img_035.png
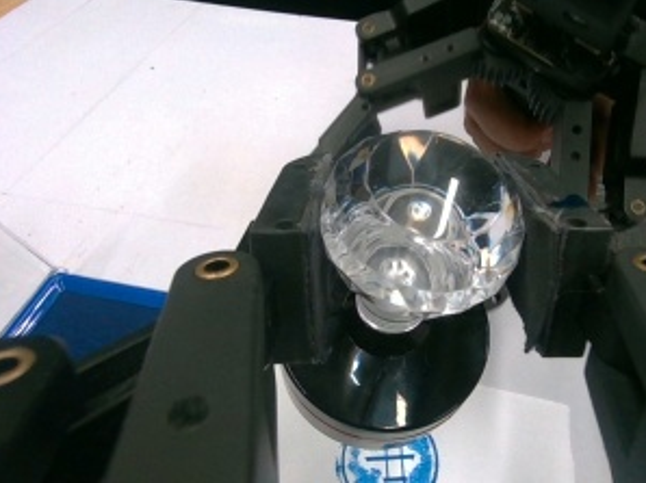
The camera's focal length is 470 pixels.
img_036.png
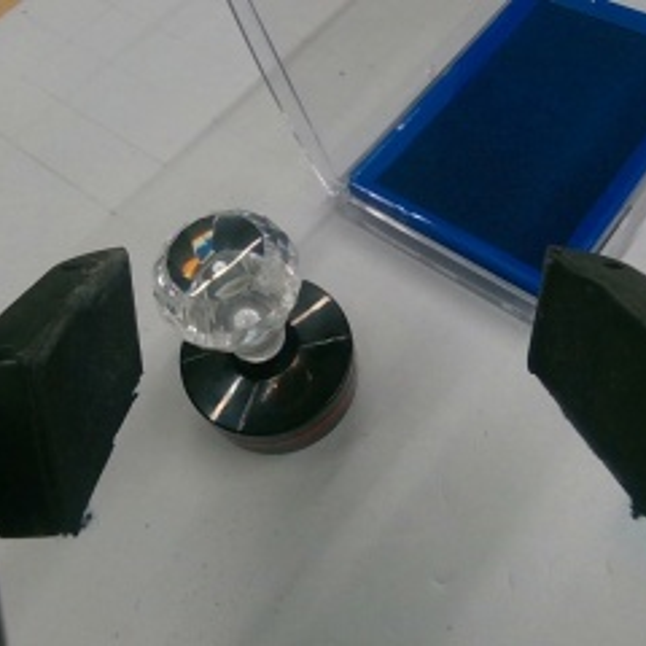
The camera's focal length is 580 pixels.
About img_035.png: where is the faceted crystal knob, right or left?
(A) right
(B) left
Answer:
(A)
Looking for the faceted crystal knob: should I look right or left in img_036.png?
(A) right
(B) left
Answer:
(B)
